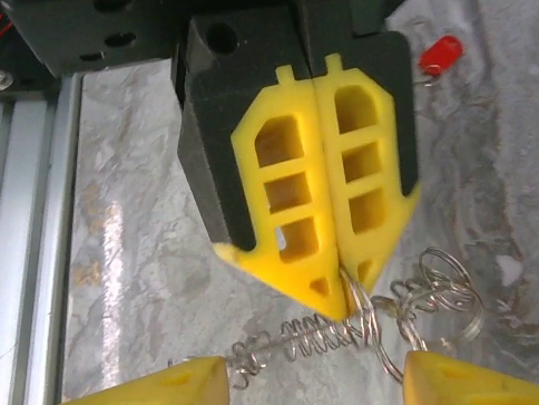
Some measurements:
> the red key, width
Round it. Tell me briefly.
2cm
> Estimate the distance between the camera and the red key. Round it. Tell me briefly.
Looks like 36cm.
